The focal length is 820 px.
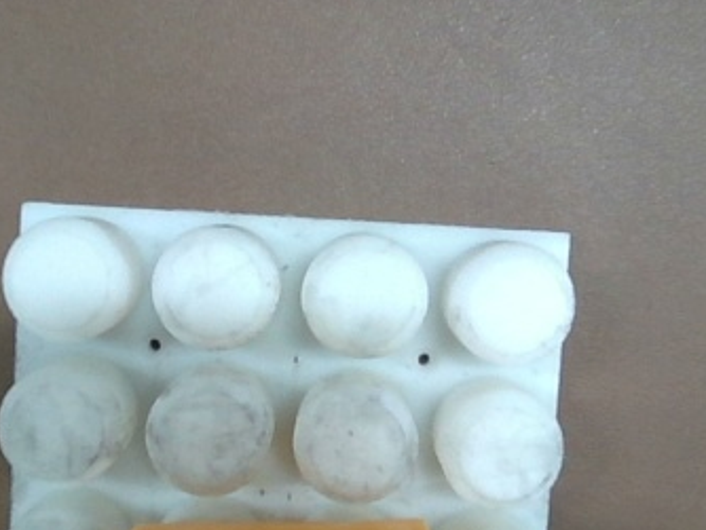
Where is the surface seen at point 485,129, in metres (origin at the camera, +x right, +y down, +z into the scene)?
(0.031, -0.032, 0.192)

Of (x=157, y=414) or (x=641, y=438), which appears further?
(x=641, y=438)

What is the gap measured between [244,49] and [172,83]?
1.8cm

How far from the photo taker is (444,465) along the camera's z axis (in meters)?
0.175

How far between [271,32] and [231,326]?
0.070 metres

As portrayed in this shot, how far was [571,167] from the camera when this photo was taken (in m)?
0.194

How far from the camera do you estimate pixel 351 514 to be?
18.6 cm

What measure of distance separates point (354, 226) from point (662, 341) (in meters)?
0.079

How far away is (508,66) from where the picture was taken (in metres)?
0.192

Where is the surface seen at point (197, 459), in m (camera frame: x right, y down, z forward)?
(-0.033, 0.041, 0.171)

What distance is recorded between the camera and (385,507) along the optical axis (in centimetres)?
18.5

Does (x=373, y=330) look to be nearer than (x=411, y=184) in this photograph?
Yes

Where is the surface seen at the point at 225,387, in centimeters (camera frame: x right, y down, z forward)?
(-2.7, 2.6, 17.3)

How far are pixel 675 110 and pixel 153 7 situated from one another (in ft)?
0.407

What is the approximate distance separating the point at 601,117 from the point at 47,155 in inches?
5.11

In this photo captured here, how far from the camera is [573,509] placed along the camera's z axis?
199 mm

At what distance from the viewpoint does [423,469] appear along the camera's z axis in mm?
187

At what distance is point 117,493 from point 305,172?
86mm

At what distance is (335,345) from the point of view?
173mm

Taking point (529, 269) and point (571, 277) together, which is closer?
point (529, 269)

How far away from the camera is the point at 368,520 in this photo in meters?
0.166
